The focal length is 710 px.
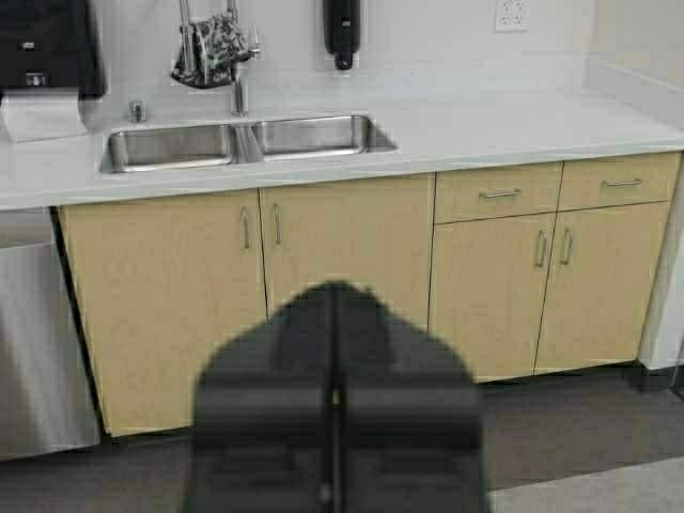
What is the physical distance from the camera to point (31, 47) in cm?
171.8

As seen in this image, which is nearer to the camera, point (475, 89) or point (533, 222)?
point (533, 222)

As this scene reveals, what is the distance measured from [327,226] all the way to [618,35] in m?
1.07

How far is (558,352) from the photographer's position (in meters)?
2.03

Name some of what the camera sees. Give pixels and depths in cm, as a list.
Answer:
- cloth [212, 50]: 182.6 cm

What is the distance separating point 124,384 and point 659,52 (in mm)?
1649

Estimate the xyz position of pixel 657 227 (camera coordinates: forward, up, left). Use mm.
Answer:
(1898, 133, -836)

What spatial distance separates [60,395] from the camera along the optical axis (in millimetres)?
1749

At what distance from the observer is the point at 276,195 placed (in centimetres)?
163.6

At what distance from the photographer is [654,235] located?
1.91 m

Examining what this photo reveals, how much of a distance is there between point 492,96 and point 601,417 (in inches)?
39.35

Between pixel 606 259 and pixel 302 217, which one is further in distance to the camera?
pixel 606 259

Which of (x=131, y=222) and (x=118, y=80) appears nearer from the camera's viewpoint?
(x=131, y=222)

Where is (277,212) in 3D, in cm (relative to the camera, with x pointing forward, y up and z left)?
(165.4, 15.1, 15.7)

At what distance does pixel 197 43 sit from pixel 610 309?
1.32 m

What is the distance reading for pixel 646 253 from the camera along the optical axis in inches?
76.05

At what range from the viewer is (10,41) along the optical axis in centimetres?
170.2

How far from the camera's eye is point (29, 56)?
172.5cm
